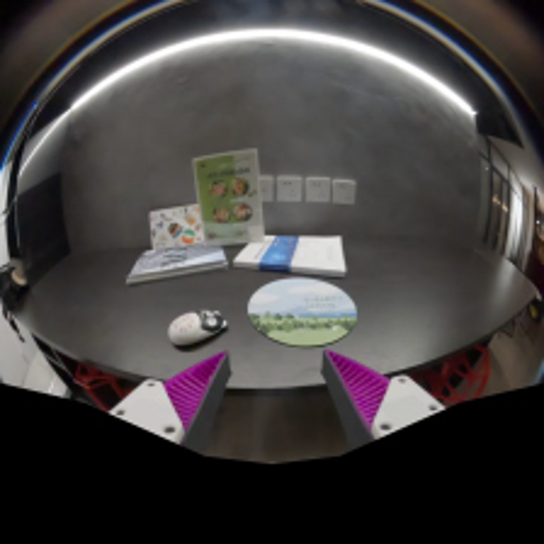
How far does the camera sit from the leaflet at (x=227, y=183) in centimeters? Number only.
63
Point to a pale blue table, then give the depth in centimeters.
Can't see any pale blue table.
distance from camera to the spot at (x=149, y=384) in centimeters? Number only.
9
